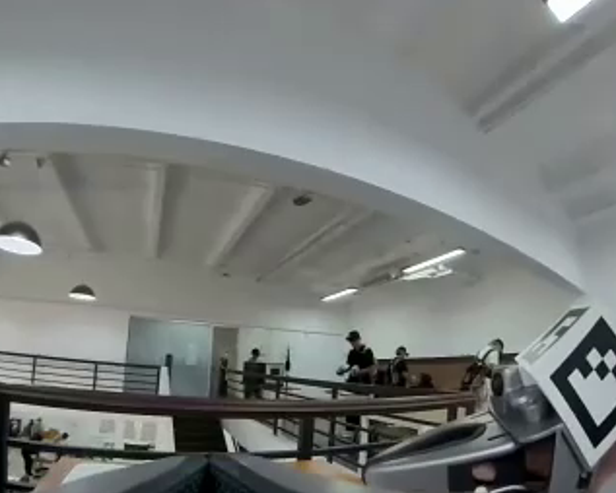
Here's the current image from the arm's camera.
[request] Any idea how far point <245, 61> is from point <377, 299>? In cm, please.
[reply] around 600.4 centimeters
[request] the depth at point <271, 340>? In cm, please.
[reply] around 622.5 centimeters
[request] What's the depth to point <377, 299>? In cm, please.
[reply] around 691.0 centimeters
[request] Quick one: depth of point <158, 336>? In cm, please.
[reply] around 598.4 centimeters
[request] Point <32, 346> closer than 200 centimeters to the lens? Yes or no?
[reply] no
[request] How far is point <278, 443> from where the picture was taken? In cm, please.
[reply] around 363.3 centimeters
